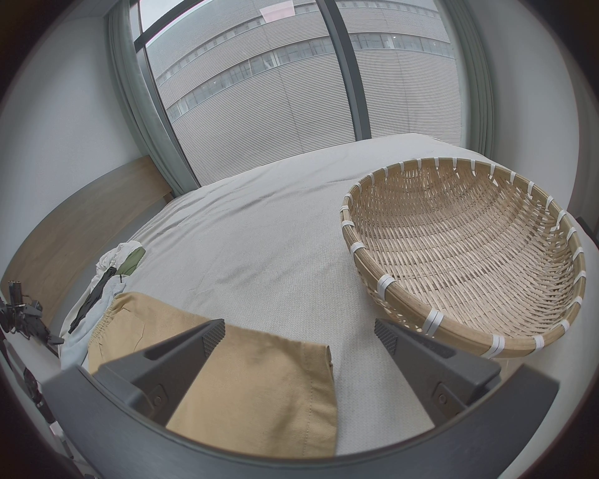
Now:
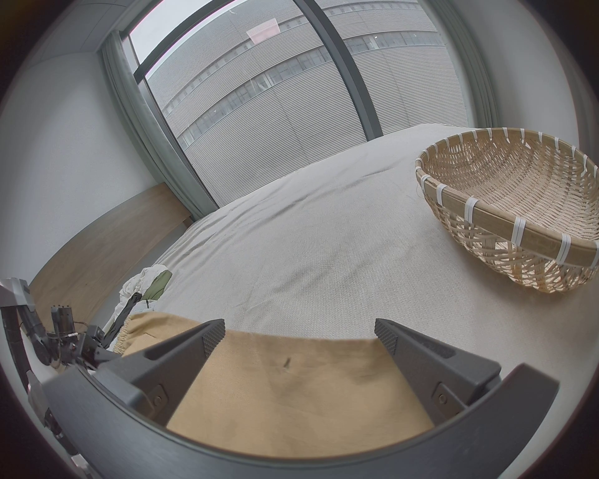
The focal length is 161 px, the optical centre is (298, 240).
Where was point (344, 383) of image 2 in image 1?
[242, 361]
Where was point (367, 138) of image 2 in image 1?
[355, 137]
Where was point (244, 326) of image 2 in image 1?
[191, 308]
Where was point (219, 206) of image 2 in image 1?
[201, 184]
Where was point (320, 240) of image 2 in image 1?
[266, 242]
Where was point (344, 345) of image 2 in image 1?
[250, 334]
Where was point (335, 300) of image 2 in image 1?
[257, 297]
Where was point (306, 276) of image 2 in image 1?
[244, 273]
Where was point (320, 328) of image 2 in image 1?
[239, 318]
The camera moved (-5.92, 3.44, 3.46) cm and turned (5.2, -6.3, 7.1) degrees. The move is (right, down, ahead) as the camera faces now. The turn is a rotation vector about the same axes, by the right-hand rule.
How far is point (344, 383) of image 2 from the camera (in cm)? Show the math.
Same point in image 1: (242, 361)
Lens distortion: too large to triangulate
Depth by eye ≈ 9.1 cm
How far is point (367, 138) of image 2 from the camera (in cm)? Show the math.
Same point in image 1: (355, 137)
Lens distortion: too large to triangulate
Depth by eye ≈ 97.2 cm
